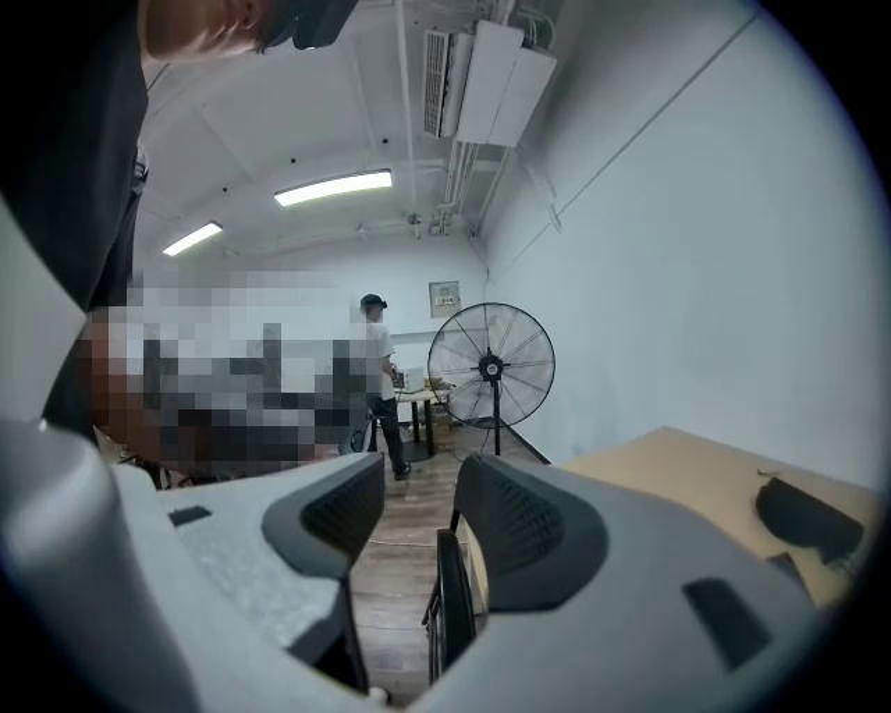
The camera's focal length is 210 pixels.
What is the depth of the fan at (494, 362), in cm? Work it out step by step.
True span ≈ 80.5 cm
Endpoints: (450, 414), (533, 319)
Apparent span = sqrt((533 - 450)^2 + (414 - 319)^2) = 126 px
Depth = focal length * true span / apparent span = 210 * 80.5 / 126 = 134.2 cm
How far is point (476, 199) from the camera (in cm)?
260.8
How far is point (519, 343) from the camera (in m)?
1.242
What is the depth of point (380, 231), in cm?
306.1
